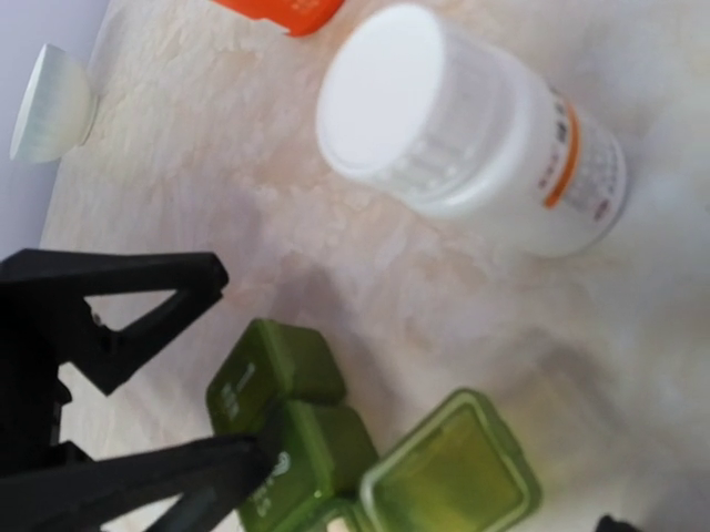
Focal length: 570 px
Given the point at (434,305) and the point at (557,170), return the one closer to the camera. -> The point at (557,170).
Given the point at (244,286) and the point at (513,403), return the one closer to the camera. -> The point at (513,403).
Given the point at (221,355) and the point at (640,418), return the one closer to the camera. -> The point at (640,418).
